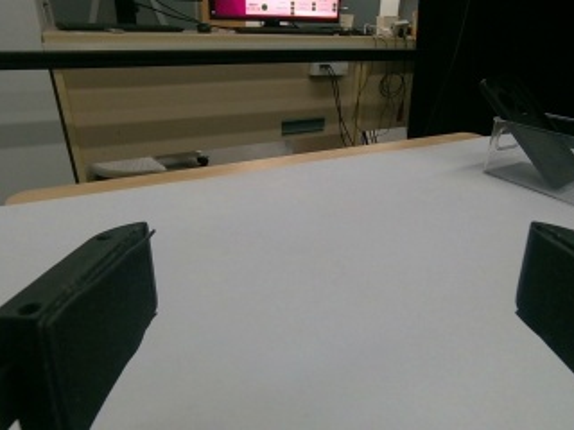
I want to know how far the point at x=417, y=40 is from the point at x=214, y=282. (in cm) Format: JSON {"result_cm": 153.3}
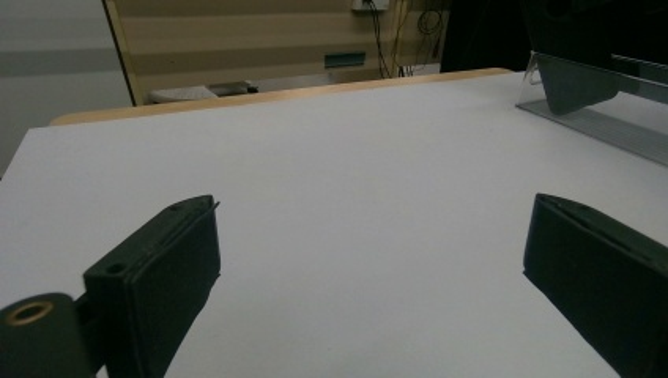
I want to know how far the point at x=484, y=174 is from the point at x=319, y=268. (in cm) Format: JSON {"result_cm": 19.1}
